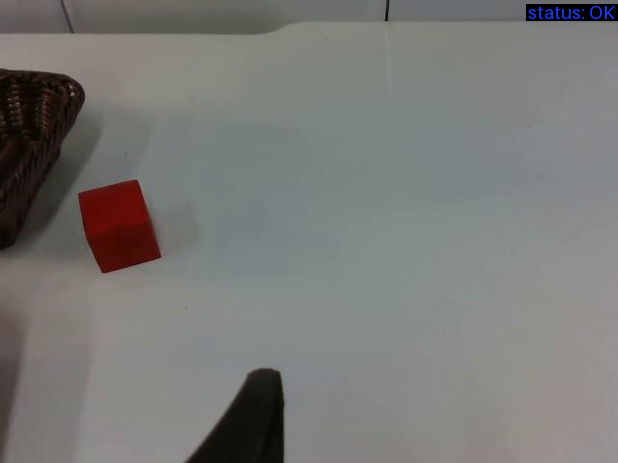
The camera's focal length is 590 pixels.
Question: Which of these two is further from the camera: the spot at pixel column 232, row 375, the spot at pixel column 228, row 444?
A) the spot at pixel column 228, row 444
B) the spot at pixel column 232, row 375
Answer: B)

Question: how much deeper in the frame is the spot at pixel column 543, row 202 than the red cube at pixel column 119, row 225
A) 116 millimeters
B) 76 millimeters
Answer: B)

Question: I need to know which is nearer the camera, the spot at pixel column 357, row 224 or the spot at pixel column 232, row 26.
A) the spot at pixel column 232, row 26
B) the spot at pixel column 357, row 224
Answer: B)

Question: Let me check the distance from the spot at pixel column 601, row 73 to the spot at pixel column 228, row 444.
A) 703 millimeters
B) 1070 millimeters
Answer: A)

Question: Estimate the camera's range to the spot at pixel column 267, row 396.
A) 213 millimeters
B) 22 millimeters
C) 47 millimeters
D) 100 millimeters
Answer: D)

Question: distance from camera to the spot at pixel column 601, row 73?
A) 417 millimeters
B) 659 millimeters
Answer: B)

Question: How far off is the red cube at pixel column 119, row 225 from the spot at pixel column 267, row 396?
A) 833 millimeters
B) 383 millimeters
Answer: B)

